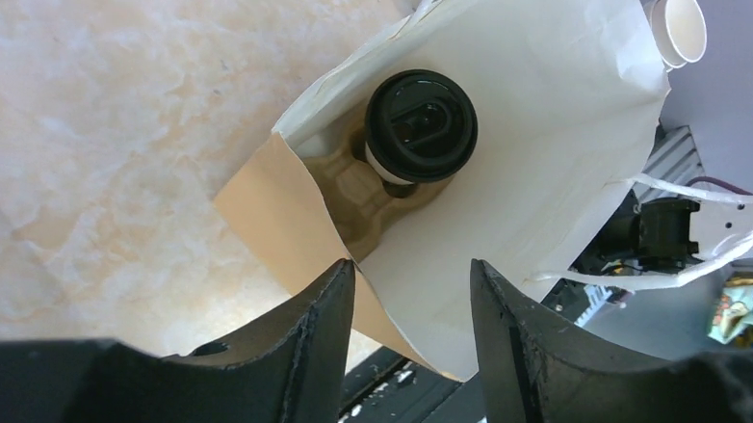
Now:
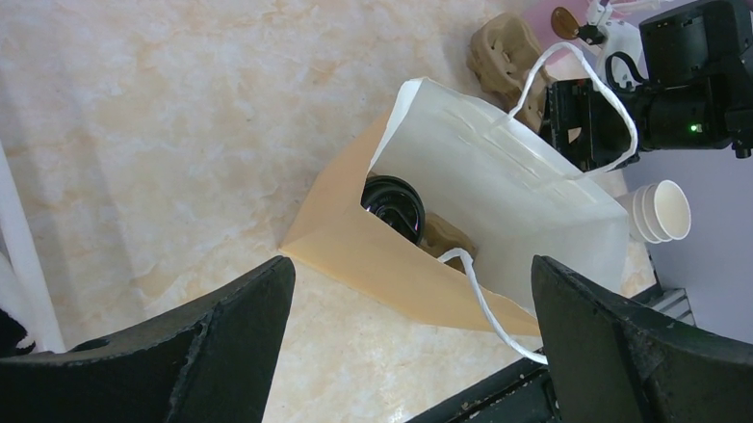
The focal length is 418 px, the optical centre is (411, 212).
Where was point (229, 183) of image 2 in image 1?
[113, 81]
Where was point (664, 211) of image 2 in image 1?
[678, 30]
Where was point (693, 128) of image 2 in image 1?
moved
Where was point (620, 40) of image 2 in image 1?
out of view
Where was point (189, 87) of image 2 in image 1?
out of view
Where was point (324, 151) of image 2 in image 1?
[236, 18]
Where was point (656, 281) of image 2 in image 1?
[659, 123]
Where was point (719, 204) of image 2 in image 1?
[732, 16]
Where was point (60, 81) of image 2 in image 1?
out of view
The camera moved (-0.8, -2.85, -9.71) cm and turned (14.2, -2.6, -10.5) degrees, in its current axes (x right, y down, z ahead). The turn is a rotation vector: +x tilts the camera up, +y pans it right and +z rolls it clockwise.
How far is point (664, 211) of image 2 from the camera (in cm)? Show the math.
Match in image 1: (678, 30)
Lens distortion: small
With the camera's turn undone = (678, 30) rotated by (-14.2, 2.6, 10.5) degrees = (707, 190)
Shift in x = 707 - 664 = 43 px
Pixels from centre = 707 - 411 = 296 px
Depth = (focal length * move right - pixels from centre * move ahead) / shift = (418 * (-0.8) - 296 * (-9.71)) / 43 = (-334.4 - (-2874.16)) / 43 = 2539.76 / 43 = 59.1 cm
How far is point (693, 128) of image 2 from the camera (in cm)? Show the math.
Match in image 1: it moved, so can't triangulate
Estimated depth: about 34.3 cm
